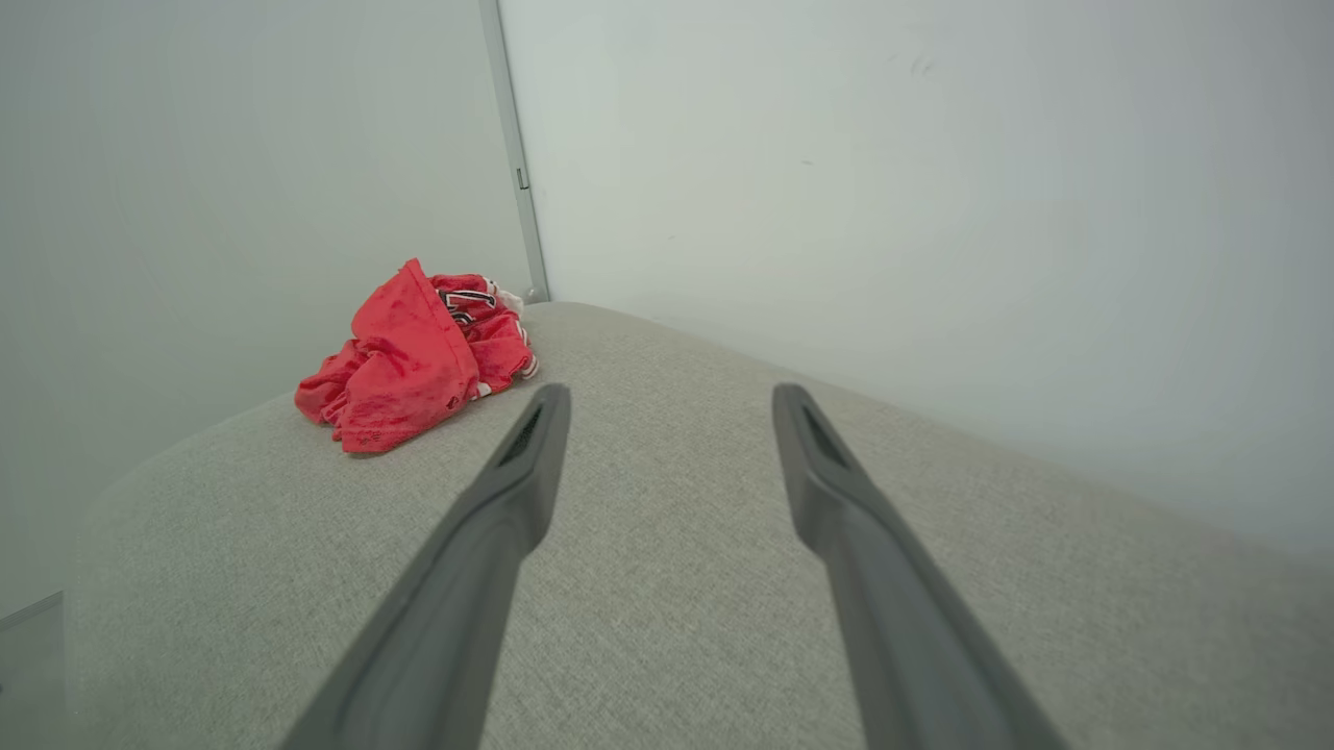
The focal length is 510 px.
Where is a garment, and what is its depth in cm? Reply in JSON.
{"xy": [438, 352], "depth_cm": 40.5}
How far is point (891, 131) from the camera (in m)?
0.481
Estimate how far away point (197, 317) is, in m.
0.638
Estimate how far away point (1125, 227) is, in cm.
38.8
